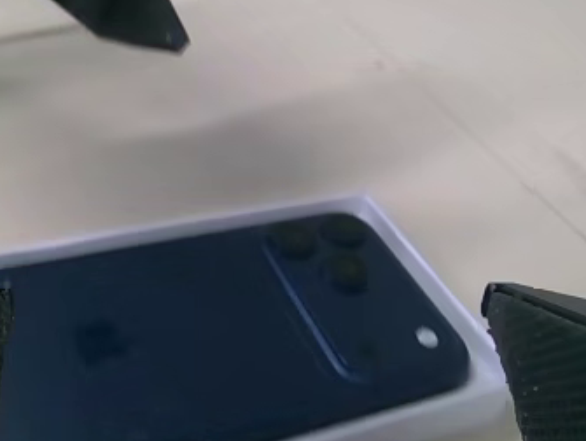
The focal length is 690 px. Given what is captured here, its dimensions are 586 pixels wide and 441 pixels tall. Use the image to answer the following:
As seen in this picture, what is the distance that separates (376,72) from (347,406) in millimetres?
240

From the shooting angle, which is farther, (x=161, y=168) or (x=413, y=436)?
(x=161, y=168)

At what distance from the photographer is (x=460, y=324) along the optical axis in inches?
9.00

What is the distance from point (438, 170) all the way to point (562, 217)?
0.055 meters

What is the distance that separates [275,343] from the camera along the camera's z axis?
0.675 feet

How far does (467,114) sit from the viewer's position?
369 millimetres

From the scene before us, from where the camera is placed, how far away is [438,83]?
391mm

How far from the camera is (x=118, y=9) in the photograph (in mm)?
192

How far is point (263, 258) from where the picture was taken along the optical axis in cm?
23.2

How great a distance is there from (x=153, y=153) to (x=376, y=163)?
101mm

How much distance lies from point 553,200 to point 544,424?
0.805 ft

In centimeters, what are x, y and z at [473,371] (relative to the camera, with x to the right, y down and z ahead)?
(5.3, 4.6, 21.3)

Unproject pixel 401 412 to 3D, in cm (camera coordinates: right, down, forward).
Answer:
(3.0, 5.4, 19.7)

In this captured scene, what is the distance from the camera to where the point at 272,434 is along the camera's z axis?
18.3 centimetres

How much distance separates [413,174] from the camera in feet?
1.046

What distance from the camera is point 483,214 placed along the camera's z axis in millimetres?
304

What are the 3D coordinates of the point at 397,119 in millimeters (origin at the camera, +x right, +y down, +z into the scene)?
(51, -49, 355)

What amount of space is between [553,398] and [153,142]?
0.243m
